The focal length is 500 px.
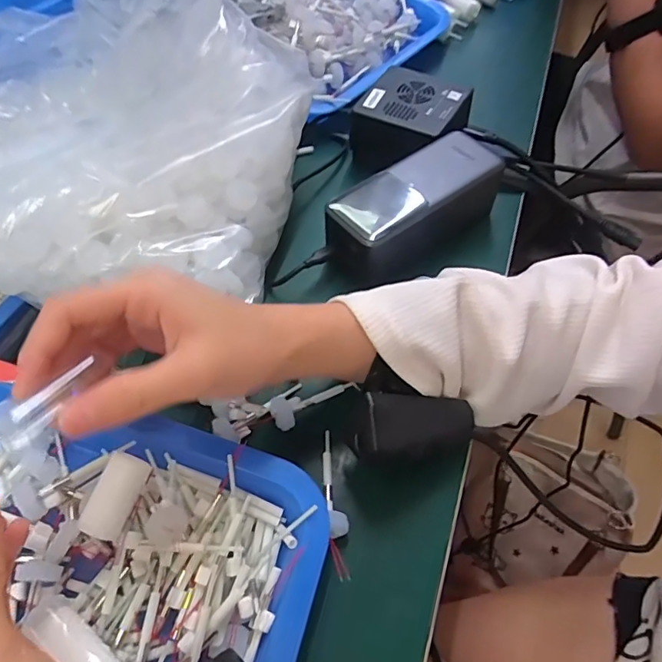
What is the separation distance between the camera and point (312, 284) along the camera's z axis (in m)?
0.38

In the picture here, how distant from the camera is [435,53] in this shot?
54.6 centimetres

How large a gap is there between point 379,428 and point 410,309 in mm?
63

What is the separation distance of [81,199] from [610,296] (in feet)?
1.00

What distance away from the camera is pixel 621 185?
24.96 inches

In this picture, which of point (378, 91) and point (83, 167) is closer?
point (83, 167)

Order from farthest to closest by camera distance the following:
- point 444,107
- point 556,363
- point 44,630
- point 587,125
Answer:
point 587,125 > point 444,107 > point 556,363 > point 44,630

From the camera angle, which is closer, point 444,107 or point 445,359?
point 445,359

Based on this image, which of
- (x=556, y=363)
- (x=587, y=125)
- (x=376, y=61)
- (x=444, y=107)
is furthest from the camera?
(x=587, y=125)

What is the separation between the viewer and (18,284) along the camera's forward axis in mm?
307

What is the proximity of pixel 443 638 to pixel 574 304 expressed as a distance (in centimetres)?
30.1

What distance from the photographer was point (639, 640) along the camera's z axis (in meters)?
0.35

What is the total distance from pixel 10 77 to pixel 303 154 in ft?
0.79

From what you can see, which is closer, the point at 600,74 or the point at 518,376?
the point at 518,376

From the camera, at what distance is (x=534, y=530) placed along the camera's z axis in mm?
823

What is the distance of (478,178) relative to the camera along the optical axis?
0.36 m

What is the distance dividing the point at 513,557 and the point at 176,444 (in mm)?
782

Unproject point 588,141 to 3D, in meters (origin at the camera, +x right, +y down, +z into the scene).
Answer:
(0.374, -0.271, 0.772)

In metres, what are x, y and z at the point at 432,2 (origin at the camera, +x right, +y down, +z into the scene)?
(0.104, -0.339, 0.554)

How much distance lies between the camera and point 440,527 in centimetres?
28.1

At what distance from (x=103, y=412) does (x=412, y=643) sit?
19.7cm

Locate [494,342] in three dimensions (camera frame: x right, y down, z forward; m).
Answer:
(0.088, 0.008, 0.274)

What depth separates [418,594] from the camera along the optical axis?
262 millimetres
